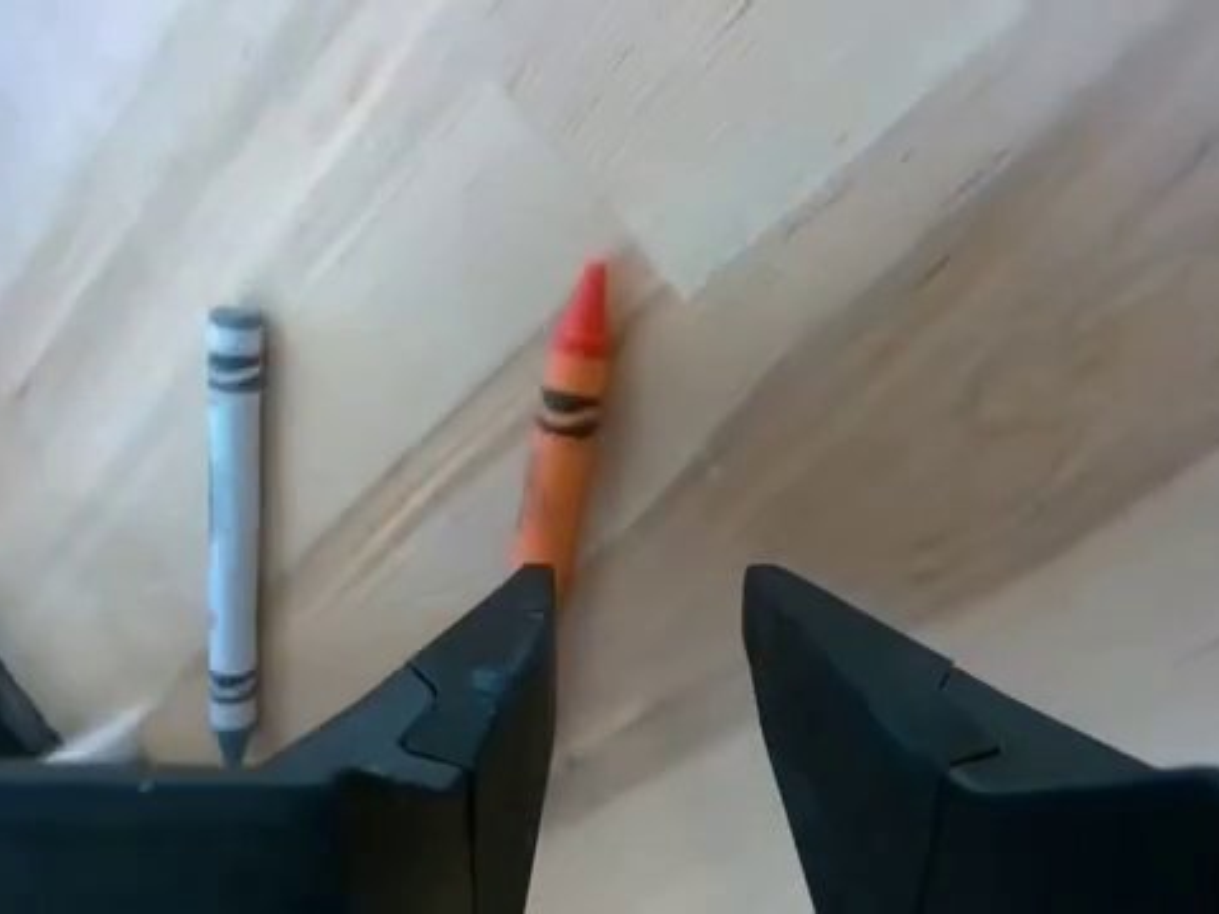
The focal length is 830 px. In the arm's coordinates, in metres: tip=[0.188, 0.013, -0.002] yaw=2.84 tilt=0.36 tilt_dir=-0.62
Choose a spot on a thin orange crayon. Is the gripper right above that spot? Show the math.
Thin orange crayon: at (562, 425)
Going straight down, the gripper lands at: (688, 573)
Offset right in the image ≈ -0.018 m
Offset up in the image ≈ 0.022 m
Image right, in the arm's axes = (cos(yaw), sin(yaw)) = (cos(2.84), sin(2.84)) = (-0.955, 0.297)
Image up, in the arm's axes = (-sin(yaw), cos(yaw)) = (-0.297, -0.955)
Move = offset right * image right + offset up * image up = -0.018 * (-0.955, 0.297) + 0.022 * (-0.297, -0.955) = (0.011, -0.026) m
New position = tip + move = (0.188, 0.013) + (0.011, -0.026) = (0.199, -0.013) m
Length of the move = sqrt(0.011^2 + (-0.026)^2) = 0.028 m
Lined up (within 0.02 m)? 0.028 >= 0.02, so no
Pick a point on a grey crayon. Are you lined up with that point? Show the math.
Grey crayon: at (229, 529)
Going straight down, the gripper lands at: (688, 573)
Offset right in the image ≈ -0.082 m
Offset up in the image ≈ -0.002 m
Image right, in the arm's axes = (cos(yaw), sin(yaw)) = (cos(2.84), sin(2.84)) = (-0.955, 0.297)
Image up, in the arm's axes = (-sin(yaw), cos(yaw)) = (-0.297, -0.955)
Move = offset right * image right + offset up * image up = -0.082 * (-0.955, 0.297) + (-0.002) * (-0.297, -0.955) = (0.079, -0.022) m
New position = tip + move = (0.188, 0.013) + (0.079, -0.022) = (0.267, -0.009) m
Length of the move = sqrt(0.079^2 + (-0.022)^2) = 0.082 m
Lined up (within 0.02 m)? 0.082 >= 0.02, so no
